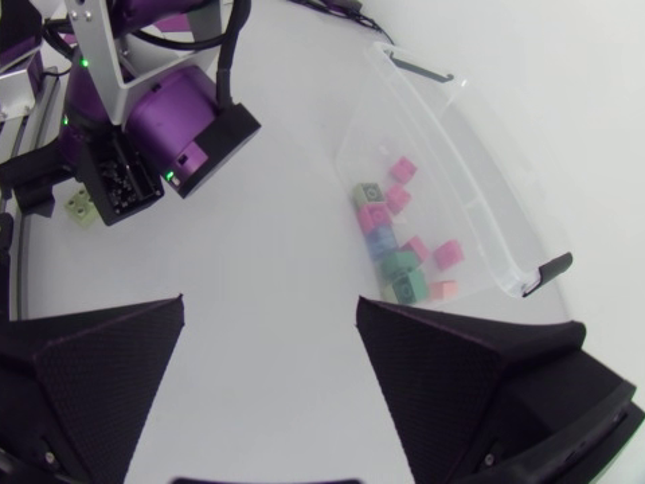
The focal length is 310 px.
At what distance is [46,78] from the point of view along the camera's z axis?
0.818 ft

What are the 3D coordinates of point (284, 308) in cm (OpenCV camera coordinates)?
(-3.6, 6.6, 29.4)

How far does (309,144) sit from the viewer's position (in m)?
0.418

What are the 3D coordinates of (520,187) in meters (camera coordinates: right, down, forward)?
(0.252, -0.063, 0.321)

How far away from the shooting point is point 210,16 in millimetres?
130

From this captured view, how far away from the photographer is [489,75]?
604 millimetres

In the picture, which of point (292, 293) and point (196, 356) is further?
point (292, 293)

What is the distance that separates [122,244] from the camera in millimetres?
254

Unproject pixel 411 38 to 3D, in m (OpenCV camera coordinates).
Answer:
(0.301, -0.611, 0.761)

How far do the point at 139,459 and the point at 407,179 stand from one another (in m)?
0.354

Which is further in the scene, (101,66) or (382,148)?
(382,148)

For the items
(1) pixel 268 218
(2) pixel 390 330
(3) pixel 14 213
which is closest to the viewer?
(2) pixel 390 330

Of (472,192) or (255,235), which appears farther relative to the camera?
(255,235)

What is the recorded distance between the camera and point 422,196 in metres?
0.269

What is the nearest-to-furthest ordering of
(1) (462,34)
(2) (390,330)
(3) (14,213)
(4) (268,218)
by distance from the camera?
(2) (390,330) < (3) (14,213) < (4) (268,218) < (1) (462,34)

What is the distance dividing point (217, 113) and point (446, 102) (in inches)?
14.24

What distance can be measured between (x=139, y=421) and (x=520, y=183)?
0.413 m

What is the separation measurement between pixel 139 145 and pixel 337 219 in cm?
26.1

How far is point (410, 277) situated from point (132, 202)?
0.848 ft

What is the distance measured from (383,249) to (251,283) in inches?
5.91

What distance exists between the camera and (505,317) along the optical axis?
1.392 feet

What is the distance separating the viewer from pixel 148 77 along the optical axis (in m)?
0.117

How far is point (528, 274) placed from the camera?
0.612ft
